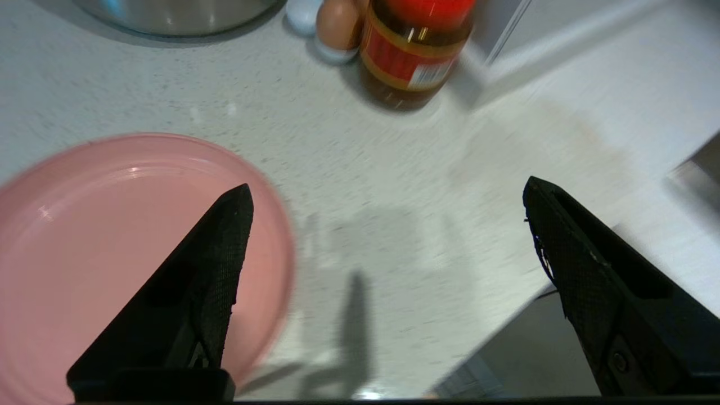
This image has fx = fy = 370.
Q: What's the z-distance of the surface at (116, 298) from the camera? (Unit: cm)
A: Depth: 24.5 cm.
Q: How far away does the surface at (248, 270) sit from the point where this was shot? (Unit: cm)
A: 25.4 cm from the camera.
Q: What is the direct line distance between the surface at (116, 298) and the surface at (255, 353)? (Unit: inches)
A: ~4.1 in
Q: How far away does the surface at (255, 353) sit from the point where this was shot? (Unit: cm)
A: 23.1 cm or so.
